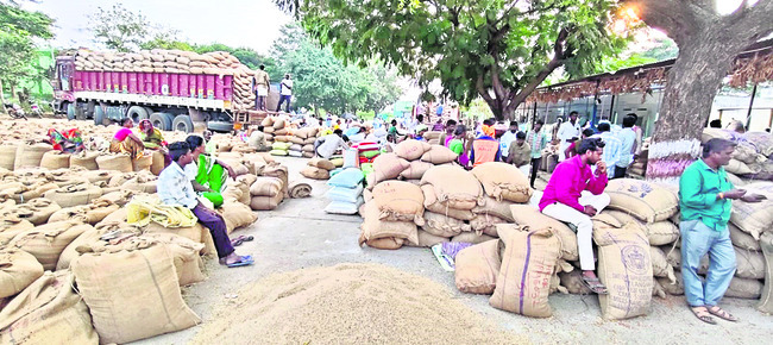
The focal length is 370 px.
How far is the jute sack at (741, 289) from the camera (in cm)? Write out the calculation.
Edge pixels: (728, 287), (761, 292)
Actual size ≈ 27.8 cm
Apparent size = √((761 - 728)² + (292 - 287)²) = 33 px
Depth = focal length × actual size / apparent size = 370 × 27.8 / 33 = 311.7 cm
